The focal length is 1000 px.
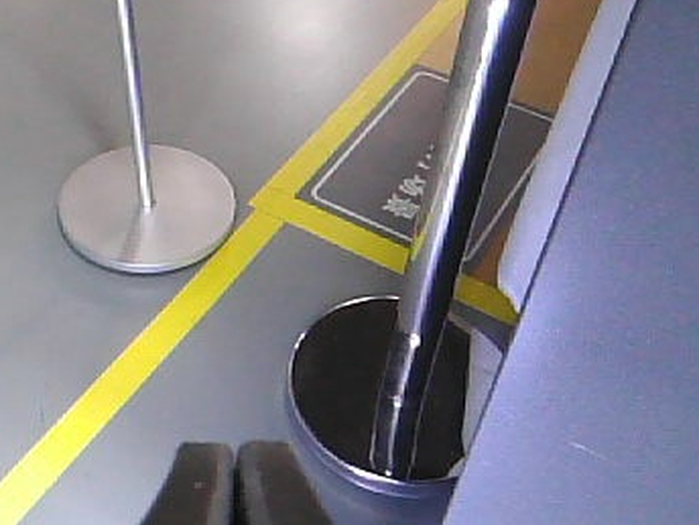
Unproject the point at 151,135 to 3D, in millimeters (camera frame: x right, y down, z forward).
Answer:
(-338, -219, 1722)

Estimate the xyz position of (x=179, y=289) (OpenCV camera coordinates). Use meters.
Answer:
(-0.232, 0.038, 1.384)

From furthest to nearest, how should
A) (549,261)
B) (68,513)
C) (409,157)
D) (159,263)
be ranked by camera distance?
(409,157) → (159,263) → (68,513) → (549,261)

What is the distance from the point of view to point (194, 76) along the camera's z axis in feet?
6.087

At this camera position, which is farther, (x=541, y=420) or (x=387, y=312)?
(x=387, y=312)

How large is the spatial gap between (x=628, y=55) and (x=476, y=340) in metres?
0.915

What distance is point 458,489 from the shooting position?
752 mm

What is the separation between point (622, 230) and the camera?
1.821 feet

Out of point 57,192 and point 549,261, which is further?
point 57,192

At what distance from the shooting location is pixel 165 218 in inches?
59.09

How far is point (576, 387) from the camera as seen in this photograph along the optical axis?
0.638 metres

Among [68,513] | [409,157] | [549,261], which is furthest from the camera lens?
[409,157]

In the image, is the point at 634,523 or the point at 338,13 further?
the point at 338,13

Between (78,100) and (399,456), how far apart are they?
87.2 cm

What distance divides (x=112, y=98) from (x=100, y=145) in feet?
0.393

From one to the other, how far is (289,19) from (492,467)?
1457mm

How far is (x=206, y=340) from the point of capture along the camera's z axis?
132.9 centimetres

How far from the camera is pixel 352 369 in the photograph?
50.14 inches

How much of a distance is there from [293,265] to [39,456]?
460 mm

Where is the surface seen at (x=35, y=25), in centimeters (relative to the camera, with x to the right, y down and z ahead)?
(-57.8, -43.9, 184.0)

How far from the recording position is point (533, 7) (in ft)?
3.123

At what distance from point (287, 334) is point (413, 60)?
75.8 cm

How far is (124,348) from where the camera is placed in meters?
1.291
